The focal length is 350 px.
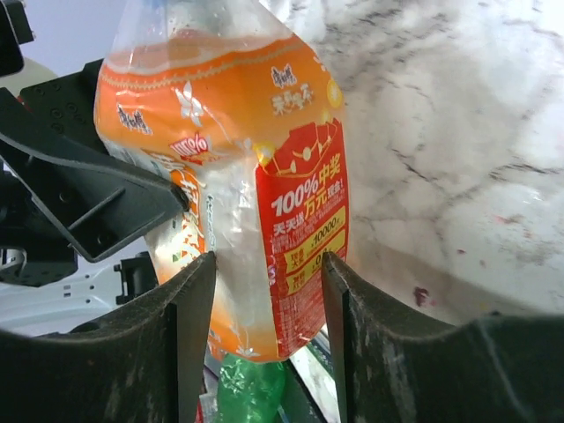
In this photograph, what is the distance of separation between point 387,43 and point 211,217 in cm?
10.2

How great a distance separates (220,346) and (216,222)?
6.8cm

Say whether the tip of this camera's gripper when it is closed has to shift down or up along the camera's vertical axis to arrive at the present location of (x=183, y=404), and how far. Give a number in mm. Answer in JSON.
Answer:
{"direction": "down", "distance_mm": 30}

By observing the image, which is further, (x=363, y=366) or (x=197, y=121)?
(x=197, y=121)

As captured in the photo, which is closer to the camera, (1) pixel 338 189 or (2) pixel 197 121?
(2) pixel 197 121

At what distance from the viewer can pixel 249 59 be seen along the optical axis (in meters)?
0.108

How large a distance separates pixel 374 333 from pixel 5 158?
0.648 feet

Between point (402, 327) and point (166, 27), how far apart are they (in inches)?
4.61

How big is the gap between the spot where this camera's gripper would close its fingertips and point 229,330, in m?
0.037

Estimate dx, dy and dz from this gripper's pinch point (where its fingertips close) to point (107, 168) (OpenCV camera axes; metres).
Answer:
(-0.076, -0.040, 0.009)

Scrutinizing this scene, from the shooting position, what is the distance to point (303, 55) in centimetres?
11.8

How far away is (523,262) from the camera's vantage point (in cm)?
9.9

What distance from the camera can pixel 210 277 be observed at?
0.126 m

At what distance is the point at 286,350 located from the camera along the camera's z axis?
0.153 metres

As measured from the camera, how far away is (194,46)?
11.0 cm

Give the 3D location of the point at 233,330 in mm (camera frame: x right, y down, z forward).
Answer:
(-22, 51, 151)

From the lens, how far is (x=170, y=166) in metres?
0.138

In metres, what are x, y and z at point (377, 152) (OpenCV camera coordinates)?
(0.042, -0.028, 0.157)

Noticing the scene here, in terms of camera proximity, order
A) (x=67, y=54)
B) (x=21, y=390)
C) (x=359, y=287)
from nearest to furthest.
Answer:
(x=21, y=390) < (x=359, y=287) < (x=67, y=54)

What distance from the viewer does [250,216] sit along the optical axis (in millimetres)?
120

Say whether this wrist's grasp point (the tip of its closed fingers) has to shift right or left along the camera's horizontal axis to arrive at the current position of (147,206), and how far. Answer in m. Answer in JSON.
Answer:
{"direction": "left", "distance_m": 0.058}

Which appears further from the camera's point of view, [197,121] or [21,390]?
[197,121]

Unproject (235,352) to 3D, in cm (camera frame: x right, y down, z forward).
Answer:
(-2.2, 6.3, 15.7)

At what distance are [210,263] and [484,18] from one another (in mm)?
120

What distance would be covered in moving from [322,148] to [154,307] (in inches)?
2.94

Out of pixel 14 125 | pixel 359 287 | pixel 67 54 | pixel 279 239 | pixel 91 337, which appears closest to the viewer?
pixel 91 337

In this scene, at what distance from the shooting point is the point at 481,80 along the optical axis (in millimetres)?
105
